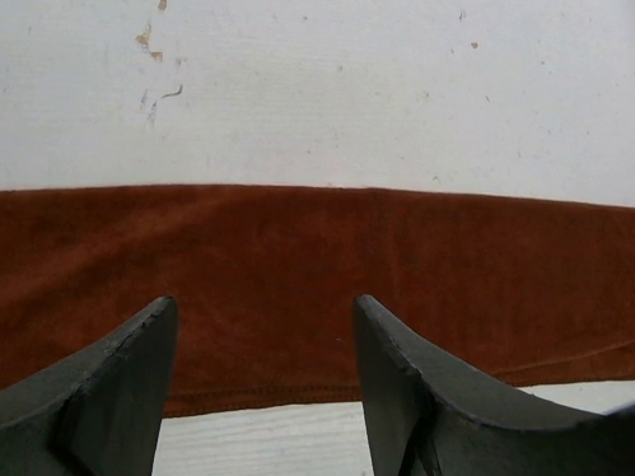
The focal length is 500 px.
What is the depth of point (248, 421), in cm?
32.3
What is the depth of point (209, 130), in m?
0.340
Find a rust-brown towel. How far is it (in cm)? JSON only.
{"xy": [541, 292], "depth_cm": 39.8}
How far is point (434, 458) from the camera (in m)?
0.071
